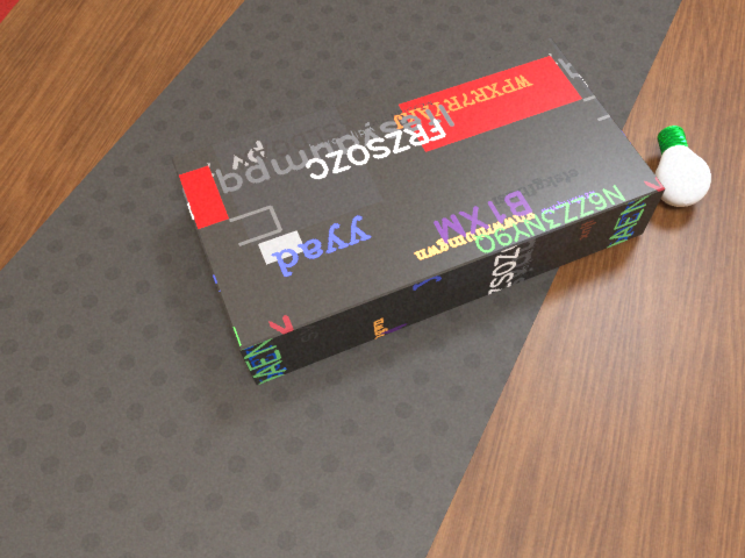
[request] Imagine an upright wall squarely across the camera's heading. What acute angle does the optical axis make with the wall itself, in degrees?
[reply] 30
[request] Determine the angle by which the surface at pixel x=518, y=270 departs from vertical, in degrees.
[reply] 0
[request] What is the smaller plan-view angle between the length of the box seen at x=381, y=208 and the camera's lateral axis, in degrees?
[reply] 22
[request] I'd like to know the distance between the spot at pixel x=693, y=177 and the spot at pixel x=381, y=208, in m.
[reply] 0.155
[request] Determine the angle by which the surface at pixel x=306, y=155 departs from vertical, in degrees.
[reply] 90
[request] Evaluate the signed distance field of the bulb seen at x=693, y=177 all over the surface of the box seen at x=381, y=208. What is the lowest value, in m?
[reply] 0.016
